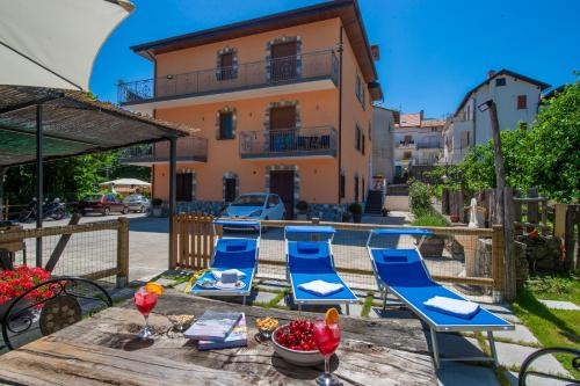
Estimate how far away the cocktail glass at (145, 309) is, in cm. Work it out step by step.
Endpoints: (149, 290), (140, 338)
Real span ≈ 31.4 cm
Span in the image = √((149 - 140)² + (338 - 290)²) = 49 px
Focal length ≈ 340 px
Distance = focal length · real span / span in the image = 340 · 31.4 / 49 = 217.9 cm
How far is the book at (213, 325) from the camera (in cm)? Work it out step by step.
Endpoints: (184, 335), (243, 312)
Real span ≈ 40.0 cm
Span in the image = √((243 - 184)² + (335 - 312)²) = 63 px
Distance = focal length · real span / span in the image = 340 · 40.0 / 63 = 215.9 cm
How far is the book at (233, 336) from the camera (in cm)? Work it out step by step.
Endpoints: (198, 341), (247, 341)
Real span ≈ 29.2 cm
Span in the image = 247 - 198 = 49 px
Distance = focal length · real span / span in the image = 340 · 29.2 / 49 = 202.6 cm
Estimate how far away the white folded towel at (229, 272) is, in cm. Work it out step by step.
Endpoints: (213, 275), (245, 275)
Real span ≈ 35.8 cm
Span in the image = 245 - 213 = 32 px
Distance = focal length · real span / span in the image = 340 · 35.8 / 32 = 380.4 cm
